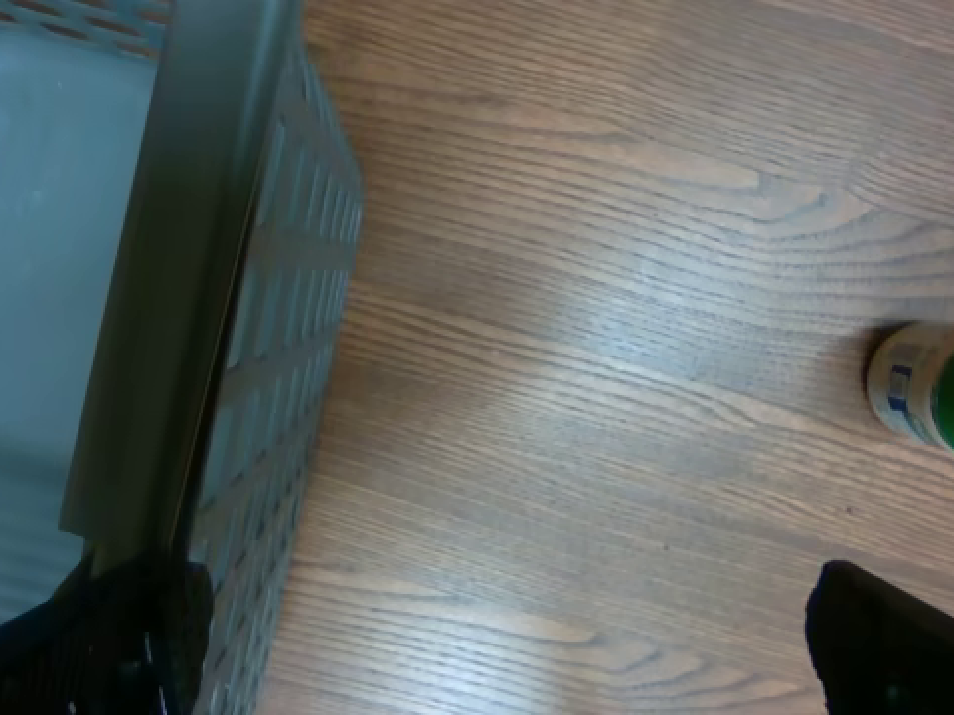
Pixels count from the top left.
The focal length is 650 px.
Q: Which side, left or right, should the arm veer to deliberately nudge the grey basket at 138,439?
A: Left
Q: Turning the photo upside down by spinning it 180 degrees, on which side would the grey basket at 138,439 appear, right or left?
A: Right
